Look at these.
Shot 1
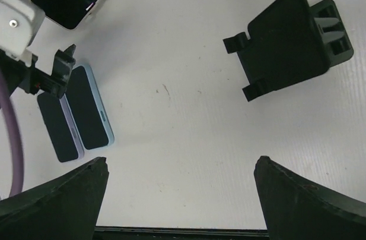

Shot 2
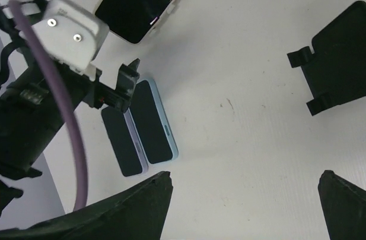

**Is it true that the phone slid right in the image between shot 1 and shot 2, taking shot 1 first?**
Yes

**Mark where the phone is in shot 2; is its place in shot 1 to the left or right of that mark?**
Left

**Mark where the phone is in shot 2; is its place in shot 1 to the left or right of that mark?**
Left

